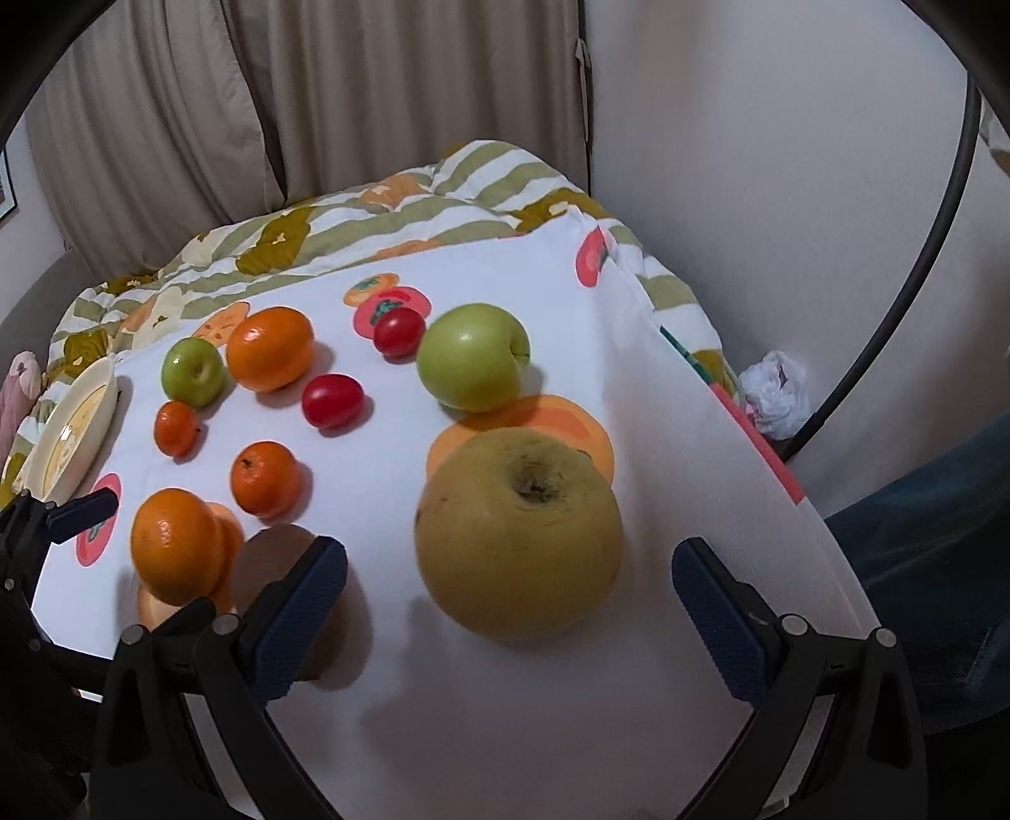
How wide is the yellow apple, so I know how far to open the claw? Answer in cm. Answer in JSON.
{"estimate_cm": 6.3}
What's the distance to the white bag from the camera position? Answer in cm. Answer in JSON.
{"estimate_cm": 52.6}
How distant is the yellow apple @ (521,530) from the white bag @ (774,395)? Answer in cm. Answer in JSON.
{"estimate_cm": 61.9}
